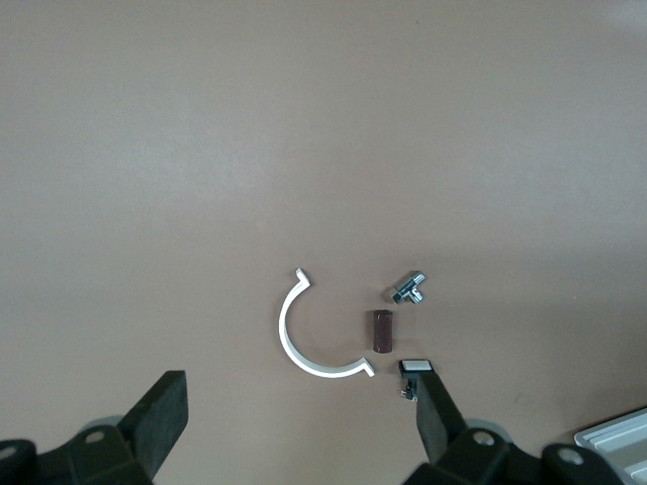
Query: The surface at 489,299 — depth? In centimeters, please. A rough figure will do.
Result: 61 cm
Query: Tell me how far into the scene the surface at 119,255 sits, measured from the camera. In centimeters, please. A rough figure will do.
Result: 60 cm
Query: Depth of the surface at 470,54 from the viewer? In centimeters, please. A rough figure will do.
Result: 57 cm
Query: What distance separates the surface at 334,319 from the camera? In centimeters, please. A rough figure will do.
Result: 61 cm
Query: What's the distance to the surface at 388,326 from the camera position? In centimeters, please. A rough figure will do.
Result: 59 cm
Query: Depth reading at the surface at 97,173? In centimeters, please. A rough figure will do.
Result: 58 cm
